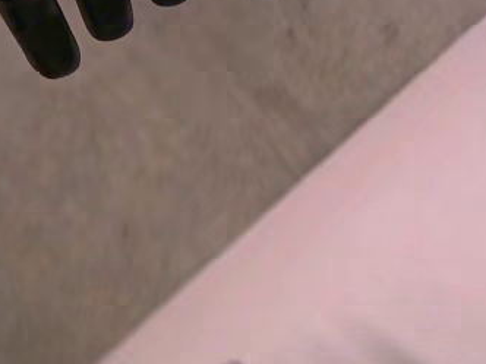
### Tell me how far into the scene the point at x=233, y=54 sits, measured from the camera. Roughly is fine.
approximately 69 cm

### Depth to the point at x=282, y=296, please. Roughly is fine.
approximately 50 cm

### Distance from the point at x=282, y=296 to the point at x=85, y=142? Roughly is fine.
approximately 30 cm

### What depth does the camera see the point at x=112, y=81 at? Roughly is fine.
approximately 66 cm

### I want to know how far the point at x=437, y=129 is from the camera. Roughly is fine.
approximately 57 cm

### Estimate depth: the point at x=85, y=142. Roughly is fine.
approximately 66 cm

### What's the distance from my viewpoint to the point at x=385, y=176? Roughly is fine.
approximately 56 cm

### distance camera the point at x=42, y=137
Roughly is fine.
approximately 65 cm

